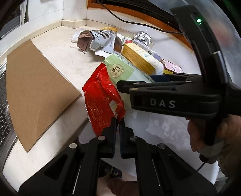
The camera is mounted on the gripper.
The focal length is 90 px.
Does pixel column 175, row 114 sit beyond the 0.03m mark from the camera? yep
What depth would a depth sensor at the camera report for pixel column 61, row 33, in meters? 0.336m
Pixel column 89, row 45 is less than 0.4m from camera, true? yep
